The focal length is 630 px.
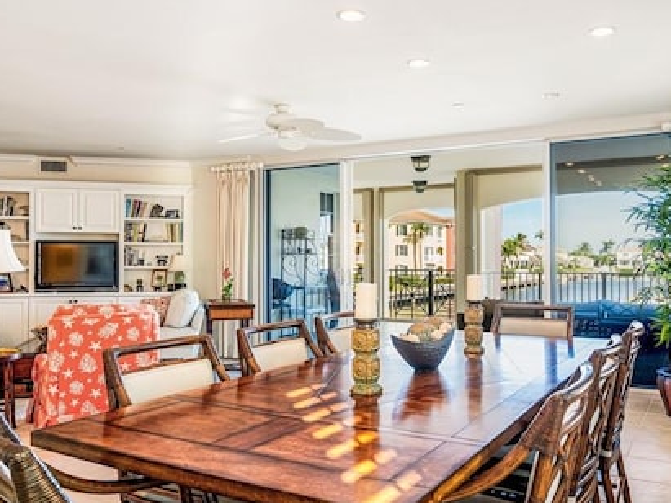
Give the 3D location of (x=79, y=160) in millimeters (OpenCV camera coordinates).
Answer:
(-3219, -1140, 8010)

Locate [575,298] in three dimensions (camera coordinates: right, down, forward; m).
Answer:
(2.33, 0.45, 5.99)

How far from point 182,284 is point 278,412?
6.38 metres

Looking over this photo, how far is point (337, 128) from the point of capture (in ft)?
19.7

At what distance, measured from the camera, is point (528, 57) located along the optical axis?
3.85 metres

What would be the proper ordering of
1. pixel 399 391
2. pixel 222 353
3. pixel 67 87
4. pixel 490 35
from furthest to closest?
pixel 222 353, pixel 67 87, pixel 490 35, pixel 399 391

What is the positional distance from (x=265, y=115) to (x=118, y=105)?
1.19 metres

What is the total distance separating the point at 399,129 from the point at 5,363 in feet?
12.7

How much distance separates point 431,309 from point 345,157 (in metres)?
5.74

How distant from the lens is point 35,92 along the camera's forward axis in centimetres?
477

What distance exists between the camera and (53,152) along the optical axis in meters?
7.57

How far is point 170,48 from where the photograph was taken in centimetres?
374

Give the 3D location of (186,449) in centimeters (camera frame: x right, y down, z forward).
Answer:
(-38, 51, 162)

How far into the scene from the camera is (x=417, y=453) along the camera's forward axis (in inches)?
61.7

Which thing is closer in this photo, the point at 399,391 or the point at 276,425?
the point at 276,425

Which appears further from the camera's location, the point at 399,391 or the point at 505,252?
the point at 505,252

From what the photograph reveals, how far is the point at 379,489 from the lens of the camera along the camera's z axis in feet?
4.39

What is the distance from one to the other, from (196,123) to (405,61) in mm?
2550

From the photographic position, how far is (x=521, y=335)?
393cm

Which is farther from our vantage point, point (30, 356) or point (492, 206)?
point (492, 206)

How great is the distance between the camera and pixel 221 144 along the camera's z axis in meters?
6.94

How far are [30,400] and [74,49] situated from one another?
3.11 meters

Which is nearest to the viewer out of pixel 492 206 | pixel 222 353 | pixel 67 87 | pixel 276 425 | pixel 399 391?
pixel 276 425
